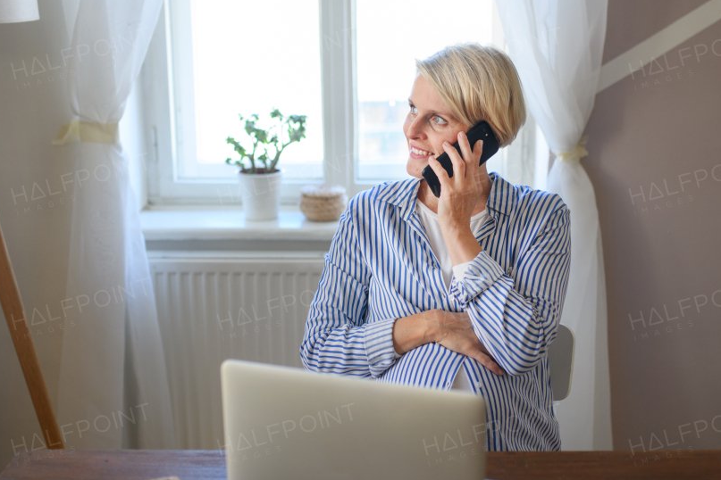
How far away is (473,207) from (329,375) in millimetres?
893

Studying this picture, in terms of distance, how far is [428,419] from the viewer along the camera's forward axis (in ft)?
3.60

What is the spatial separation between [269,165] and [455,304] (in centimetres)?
116

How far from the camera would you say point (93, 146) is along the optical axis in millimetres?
2601

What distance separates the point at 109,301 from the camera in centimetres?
265

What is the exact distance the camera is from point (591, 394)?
260 centimetres

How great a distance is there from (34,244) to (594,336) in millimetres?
1697

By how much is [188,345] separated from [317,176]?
695 millimetres

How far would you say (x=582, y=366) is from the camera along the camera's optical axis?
2.60 meters

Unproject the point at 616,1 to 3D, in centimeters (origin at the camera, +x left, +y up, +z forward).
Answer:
(-72, 67, 251)

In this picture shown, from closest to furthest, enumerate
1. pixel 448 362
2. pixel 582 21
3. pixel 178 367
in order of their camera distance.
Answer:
pixel 448 362 → pixel 582 21 → pixel 178 367

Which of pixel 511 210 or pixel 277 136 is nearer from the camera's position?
pixel 511 210

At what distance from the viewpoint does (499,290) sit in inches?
69.2

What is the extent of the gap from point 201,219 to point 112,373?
55 cm

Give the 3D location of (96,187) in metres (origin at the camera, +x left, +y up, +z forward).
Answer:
(0.75, 0.15, 2.61)

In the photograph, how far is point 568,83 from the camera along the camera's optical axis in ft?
8.05

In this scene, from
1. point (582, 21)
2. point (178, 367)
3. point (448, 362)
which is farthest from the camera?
point (178, 367)

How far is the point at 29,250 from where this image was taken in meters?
2.78

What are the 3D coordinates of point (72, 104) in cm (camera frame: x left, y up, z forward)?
(81, 38, 259)

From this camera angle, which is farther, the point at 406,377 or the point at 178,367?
the point at 178,367

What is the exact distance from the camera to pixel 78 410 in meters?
2.69

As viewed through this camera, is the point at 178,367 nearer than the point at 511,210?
No

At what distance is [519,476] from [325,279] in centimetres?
70
